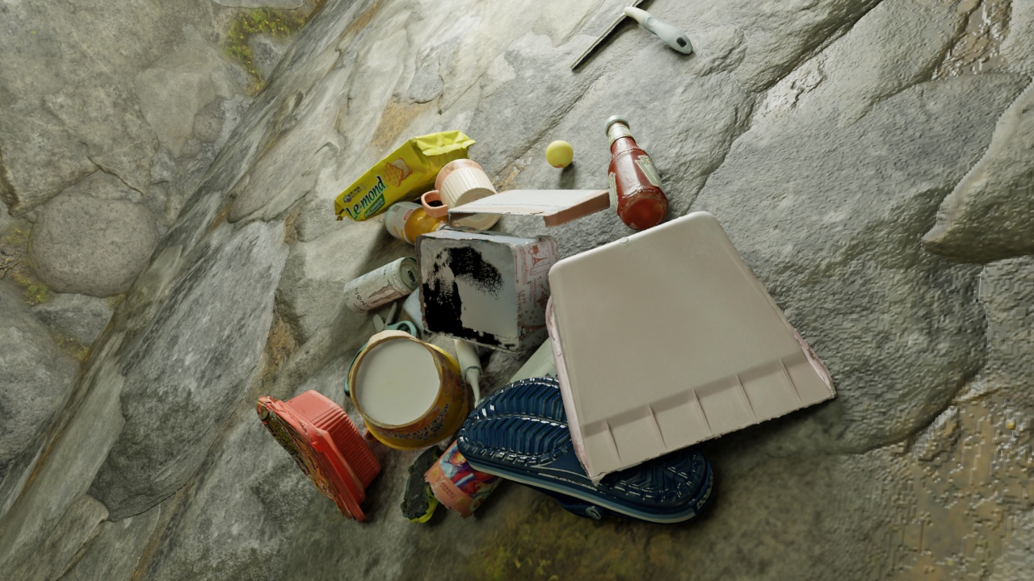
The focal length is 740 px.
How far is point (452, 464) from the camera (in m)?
0.77
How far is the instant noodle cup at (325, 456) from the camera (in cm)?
97.6
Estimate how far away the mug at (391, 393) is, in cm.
102.5
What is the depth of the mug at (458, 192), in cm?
115.3
